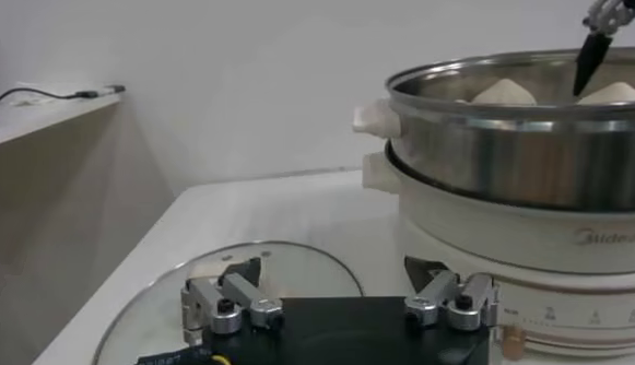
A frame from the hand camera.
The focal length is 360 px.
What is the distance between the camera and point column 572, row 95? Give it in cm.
42.2cm.
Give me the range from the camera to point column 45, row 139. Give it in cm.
72.6cm.
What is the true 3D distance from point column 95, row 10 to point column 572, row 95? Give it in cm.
75.9cm.
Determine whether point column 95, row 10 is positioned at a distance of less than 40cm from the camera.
No.
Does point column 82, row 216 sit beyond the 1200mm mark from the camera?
No.
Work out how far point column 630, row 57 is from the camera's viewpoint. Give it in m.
0.381m.
